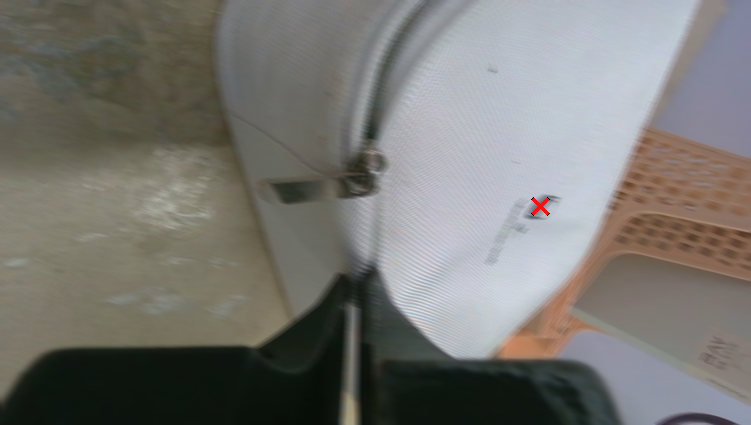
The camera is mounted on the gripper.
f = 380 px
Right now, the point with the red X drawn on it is 0.106 m from the gripper tips.
